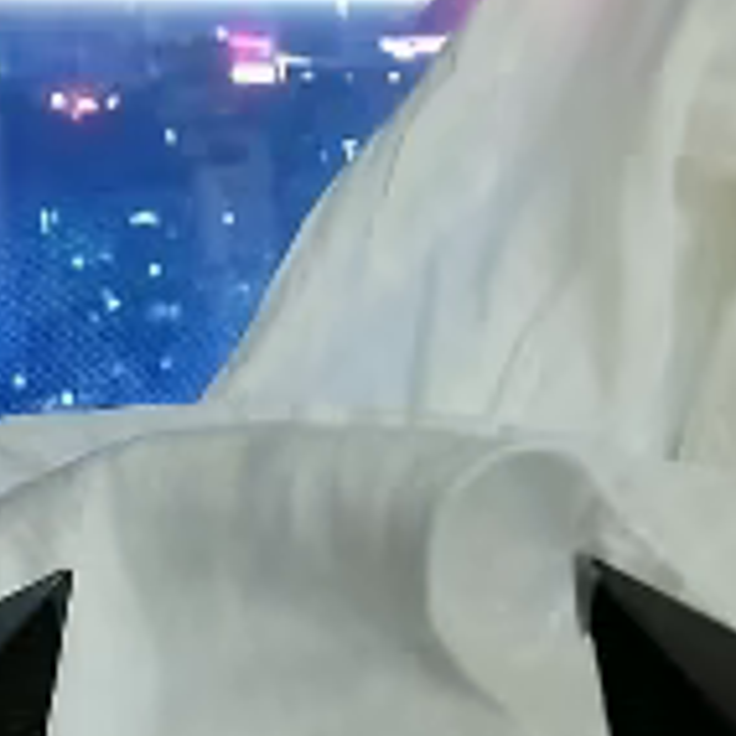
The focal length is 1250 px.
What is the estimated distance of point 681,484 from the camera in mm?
320

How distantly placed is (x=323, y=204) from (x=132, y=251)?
0.159 ft

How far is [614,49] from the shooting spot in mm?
327

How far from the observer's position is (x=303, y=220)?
299 millimetres

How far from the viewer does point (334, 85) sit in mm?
302

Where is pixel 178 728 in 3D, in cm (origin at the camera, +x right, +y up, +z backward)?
(-1.9, -3.7, -12.4)

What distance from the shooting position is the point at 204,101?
289mm

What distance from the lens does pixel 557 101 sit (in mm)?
321

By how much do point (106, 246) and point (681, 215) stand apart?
0.149 meters

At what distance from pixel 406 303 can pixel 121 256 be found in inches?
2.76

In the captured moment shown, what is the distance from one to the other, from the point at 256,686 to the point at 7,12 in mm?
158

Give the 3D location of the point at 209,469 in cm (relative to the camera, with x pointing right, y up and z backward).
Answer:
(-3.4, -2.2, -26.7)

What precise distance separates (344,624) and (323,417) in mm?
49

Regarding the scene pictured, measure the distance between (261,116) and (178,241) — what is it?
1.42 inches

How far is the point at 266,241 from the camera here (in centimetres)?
29.6

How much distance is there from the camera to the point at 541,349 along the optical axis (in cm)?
31.4

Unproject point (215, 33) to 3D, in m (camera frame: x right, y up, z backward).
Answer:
(-0.035, 0.077, -0.290)

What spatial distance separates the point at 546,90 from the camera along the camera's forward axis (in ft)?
1.051
